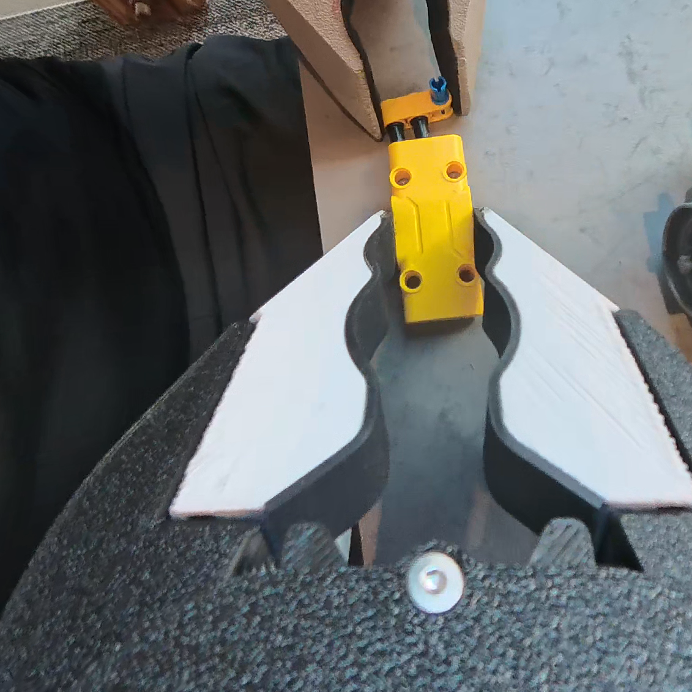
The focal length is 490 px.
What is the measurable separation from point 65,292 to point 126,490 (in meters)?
0.175

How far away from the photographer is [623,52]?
0.133 meters

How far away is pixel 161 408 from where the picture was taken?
85mm

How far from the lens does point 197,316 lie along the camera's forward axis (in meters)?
0.266

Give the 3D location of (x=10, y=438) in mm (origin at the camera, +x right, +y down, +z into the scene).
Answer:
(-110, 27, 202)

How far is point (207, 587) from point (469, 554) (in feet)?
0.321

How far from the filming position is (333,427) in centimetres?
7.7

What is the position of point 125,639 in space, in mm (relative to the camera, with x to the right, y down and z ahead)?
(-21, 29, 61)

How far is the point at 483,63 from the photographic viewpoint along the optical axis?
14.6 centimetres

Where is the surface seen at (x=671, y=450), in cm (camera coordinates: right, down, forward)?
(4.7, 1.5, 6.6)

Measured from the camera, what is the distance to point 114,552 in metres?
0.069

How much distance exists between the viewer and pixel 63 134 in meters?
0.252

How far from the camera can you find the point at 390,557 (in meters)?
0.148

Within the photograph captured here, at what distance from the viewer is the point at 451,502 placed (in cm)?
14.4
